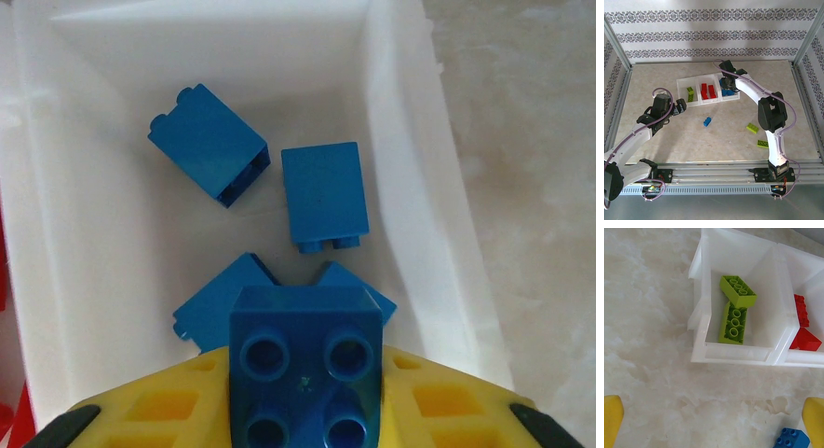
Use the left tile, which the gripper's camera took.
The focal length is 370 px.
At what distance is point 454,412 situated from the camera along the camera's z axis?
0.224ft

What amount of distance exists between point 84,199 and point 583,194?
0.226 meters

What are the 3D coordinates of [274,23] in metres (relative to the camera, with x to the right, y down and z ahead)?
(-0.008, -0.069, 0.123)

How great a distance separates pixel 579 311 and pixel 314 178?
0.496ft

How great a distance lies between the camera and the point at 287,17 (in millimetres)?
121

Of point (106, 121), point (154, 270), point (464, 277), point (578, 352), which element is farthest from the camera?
point (578, 352)

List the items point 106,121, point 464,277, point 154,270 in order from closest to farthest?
point 464,277, point 106,121, point 154,270

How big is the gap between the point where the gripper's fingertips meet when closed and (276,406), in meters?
0.019

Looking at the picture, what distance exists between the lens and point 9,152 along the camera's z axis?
103 mm

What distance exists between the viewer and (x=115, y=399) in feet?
0.215

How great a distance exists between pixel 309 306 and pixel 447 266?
1.98 inches

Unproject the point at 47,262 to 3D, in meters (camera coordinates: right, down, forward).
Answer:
(-0.069, 0.010, 0.101)

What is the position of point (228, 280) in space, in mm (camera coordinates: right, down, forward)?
(-27, 21, 145)

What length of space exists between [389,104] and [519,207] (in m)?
0.106

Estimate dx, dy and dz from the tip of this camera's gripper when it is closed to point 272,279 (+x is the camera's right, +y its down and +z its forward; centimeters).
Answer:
(-1.1, -1.3, 6.3)

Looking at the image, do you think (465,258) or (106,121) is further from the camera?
(106,121)

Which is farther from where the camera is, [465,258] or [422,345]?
[422,345]

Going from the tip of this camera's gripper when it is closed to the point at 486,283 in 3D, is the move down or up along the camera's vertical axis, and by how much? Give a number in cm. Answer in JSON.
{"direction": "up", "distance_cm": 1.9}

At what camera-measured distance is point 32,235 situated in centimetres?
10.1

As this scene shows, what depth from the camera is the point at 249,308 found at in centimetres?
7.8

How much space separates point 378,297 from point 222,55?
0.109 meters

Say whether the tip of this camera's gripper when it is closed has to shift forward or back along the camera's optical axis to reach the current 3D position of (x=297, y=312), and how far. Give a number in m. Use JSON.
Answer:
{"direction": "back", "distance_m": 0.017}

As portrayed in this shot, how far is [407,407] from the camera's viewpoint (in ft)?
0.208

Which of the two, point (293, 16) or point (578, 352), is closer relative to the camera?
point (293, 16)

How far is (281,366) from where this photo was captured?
73 millimetres

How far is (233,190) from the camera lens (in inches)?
6.64

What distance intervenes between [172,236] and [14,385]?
3.92 inches
